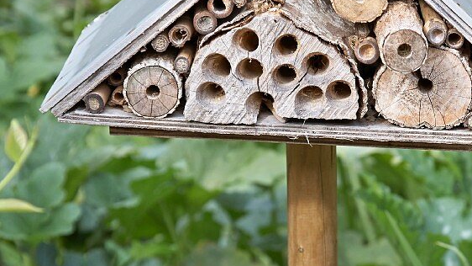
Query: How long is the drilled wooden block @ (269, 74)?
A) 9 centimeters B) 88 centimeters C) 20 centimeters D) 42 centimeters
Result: C) 20 centimeters
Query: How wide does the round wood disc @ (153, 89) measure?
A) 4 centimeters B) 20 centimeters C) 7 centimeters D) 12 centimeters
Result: C) 7 centimeters
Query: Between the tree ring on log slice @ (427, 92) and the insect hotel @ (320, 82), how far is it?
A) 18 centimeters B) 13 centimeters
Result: B) 13 centimeters
